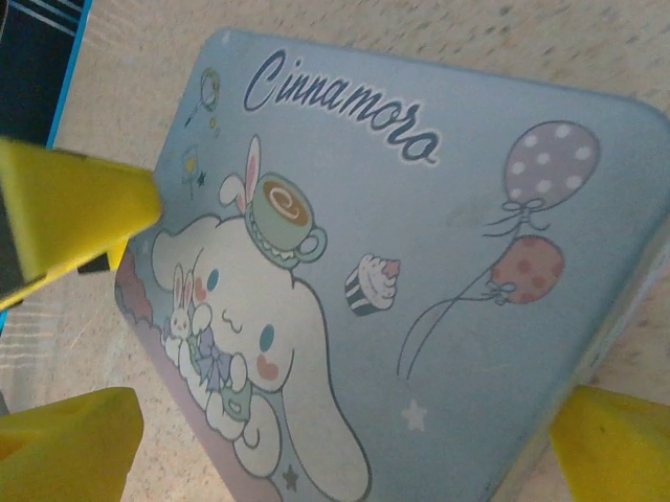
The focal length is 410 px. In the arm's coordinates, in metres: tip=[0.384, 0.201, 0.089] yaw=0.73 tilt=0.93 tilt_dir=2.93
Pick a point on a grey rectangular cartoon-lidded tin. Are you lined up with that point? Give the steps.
Grey rectangular cartoon-lidded tin: at (375, 281)
Where the gripper would land if it went straight down: (343, 407)
Gap right in the picture: about 0.010 m
Gap up in the picture: about 0.028 m
Picture right, in the arm's axes = (cos(yaw), sin(yaw)) = (cos(0.73), sin(0.73)) = (0.745, 0.667)
Picture up, in the arm's axes = (-sin(yaw), cos(yaw)) = (-0.667, 0.745)
Move = gap right * picture right + gap up * picture up = 0.010 * (0.745, 0.667) + 0.028 * (-0.667, 0.745) = (-0.011, 0.028) m
Goal = tip + move = (0.384, 0.201) + (-0.011, 0.028) = (0.373, 0.229) m
Length of the move = sqrt((-0.011)^2 + 0.028^2) = 0.030 m
Lined up (within 0.02 m)? 0.030 >= 0.02, so no
